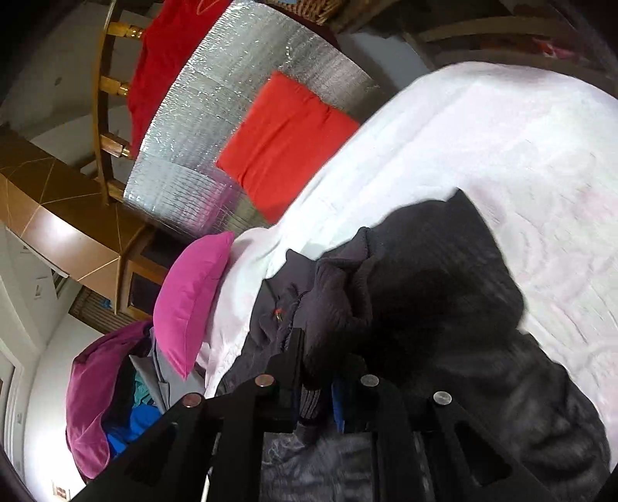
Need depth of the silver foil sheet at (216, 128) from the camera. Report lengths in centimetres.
about 67.7 cm
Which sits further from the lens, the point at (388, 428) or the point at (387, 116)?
the point at (387, 116)
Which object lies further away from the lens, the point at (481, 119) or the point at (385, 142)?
the point at (385, 142)
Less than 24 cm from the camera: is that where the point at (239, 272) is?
no
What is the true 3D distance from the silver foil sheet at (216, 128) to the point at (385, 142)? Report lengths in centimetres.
about 63.5 cm
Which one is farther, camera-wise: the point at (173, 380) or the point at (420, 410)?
the point at (173, 380)
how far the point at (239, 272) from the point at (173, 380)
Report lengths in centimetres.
about 45.8 cm
